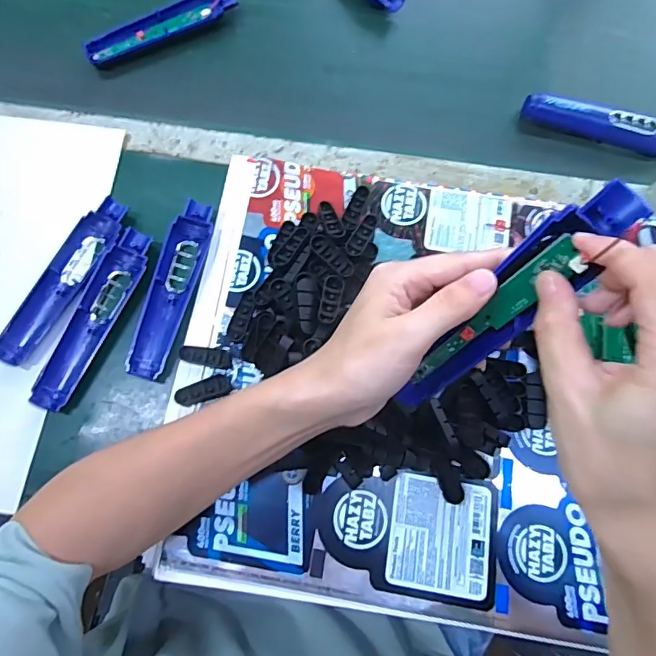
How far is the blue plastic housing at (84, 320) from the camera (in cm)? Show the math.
Edge pixels: (142, 234), (42, 408)
True size ≈ 18.1 cm
Size in the image = √((142 − 42)² + (408 − 234)²) = 201 px
Focal length ≈ 490 px
Depth = focal length × true size / size in the image = 490 × 18.1 / 201 = 44.1 cm
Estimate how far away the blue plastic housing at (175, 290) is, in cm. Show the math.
Edge pixels: (199, 203), (144, 379)
True size ≈ 17.0 cm
Size in the image = √((199 − 144)² + (379 − 203)²) = 184 px
Depth = focal length × true size / size in the image = 490 × 17.0 / 184 = 45.3 cm
